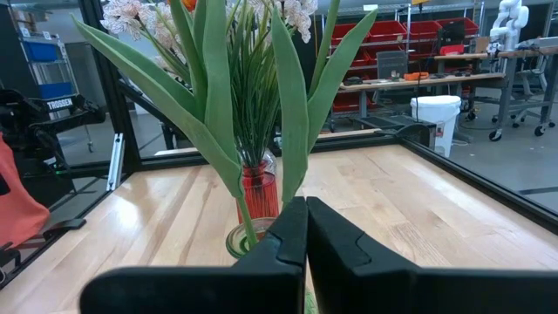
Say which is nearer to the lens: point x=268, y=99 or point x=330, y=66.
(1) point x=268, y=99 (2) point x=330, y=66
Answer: (2)
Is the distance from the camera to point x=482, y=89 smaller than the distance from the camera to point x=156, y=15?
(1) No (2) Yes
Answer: (1)
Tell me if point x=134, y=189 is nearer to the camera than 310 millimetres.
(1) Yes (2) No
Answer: (2)
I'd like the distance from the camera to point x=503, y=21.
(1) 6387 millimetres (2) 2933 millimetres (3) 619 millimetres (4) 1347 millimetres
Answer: (2)
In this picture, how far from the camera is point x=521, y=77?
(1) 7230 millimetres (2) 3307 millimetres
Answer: (2)
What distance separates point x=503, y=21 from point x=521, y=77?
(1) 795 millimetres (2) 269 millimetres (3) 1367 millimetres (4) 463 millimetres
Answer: (1)
